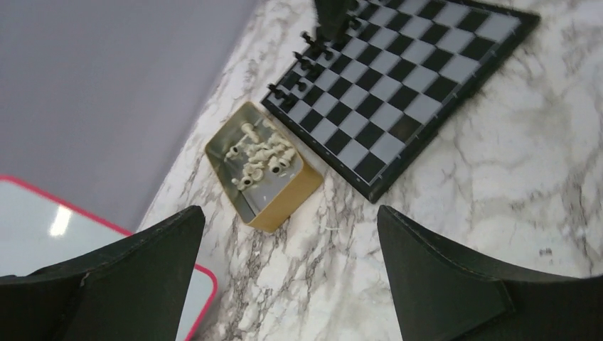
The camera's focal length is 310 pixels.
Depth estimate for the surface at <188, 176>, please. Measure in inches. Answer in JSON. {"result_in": 23.3}
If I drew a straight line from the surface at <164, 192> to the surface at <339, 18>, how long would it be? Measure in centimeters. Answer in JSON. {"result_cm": 50.8}
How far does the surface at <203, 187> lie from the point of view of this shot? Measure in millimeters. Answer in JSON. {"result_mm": 556}
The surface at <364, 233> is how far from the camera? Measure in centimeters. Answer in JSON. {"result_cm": 36.6}
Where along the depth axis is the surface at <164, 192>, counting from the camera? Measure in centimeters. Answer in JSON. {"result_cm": 61.5}
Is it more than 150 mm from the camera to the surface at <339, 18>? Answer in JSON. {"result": true}
